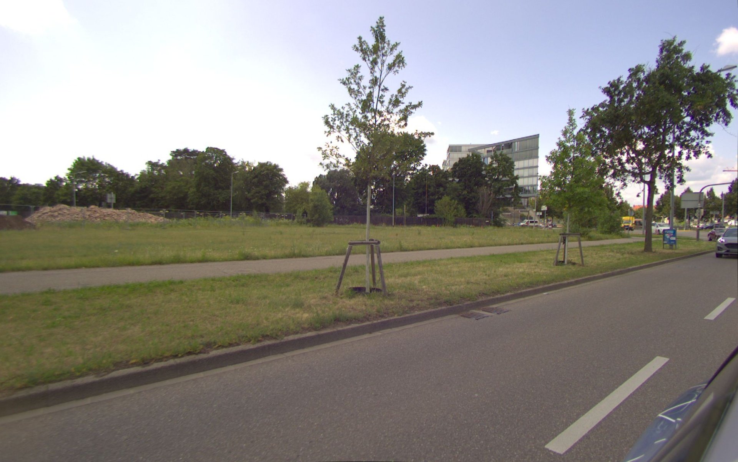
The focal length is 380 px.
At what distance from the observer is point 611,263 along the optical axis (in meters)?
14.0

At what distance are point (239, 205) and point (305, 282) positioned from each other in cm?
7287

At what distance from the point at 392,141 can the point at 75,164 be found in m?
95.8

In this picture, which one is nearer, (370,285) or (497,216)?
(370,285)

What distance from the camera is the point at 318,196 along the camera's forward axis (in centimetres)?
5180

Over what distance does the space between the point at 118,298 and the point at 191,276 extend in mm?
2326

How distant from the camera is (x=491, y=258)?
49.5 feet

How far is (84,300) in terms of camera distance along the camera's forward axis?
6.59 meters

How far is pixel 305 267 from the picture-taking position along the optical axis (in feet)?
36.8

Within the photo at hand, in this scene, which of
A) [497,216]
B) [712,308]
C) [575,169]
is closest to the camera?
[712,308]

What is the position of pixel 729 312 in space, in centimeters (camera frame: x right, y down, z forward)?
(643, 146, 672)

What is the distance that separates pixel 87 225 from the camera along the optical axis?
36.0m

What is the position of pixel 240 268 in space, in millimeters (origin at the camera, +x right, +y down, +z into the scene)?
(-3480, 1129, 10769)

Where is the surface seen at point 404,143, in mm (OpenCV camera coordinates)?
(761, -1495, 7162)

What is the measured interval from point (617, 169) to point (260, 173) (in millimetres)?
63966

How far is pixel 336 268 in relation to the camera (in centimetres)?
1070

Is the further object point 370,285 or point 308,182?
point 308,182

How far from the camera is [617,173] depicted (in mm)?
22104

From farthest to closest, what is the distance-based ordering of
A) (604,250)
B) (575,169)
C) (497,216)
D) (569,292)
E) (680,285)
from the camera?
(497,216) > (604,250) > (575,169) > (680,285) > (569,292)

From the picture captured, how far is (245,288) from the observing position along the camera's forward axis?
8.06 meters

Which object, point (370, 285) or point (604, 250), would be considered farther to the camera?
point (604, 250)

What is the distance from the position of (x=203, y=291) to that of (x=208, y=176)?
7359 cm

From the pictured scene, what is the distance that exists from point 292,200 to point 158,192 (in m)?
28.4
